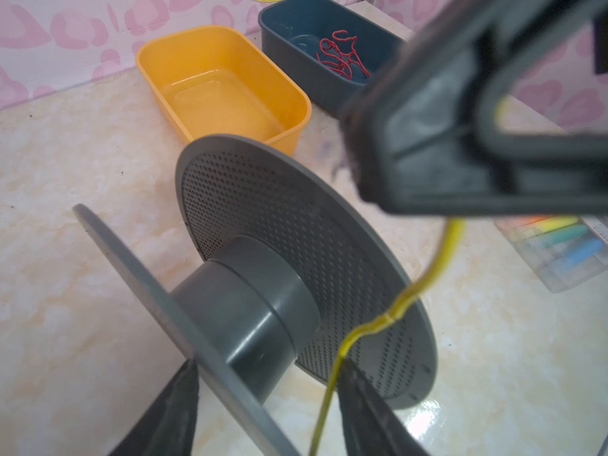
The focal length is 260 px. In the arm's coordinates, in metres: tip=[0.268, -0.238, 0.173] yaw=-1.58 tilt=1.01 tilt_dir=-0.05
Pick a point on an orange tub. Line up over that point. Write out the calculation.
Orange tub: at (216, 83)
Where the gripper would land: (252, 387)
Error right in the image ≈ -0.070 m
Error up in the image ≈ 0.411 m
Image right, in the arm's axes = (cos(yaw), sin(yaw)) = (cos(-1.58), sin(-1.58)) = (-0.009, -1.000)
Image up, in the arm's axes = (-sin(yaw), cos(yaw)) = (1.000, -0.009)
Move = error right × image right + error up × image up = -0.070 × (-0.009, -1.000) + 0.411 × (1.000, -0.009) = (0.412, 0.066) m
New position = tip + move = (0.268, -0.238) + (0.412, 0.066) = (0.680, -0.172) m
Distance to move = √(0.412² + 0.066²) = 0.417 m
Lined up to begin with (within 0.02 m)? 0.417 ≥ 0.02, so no
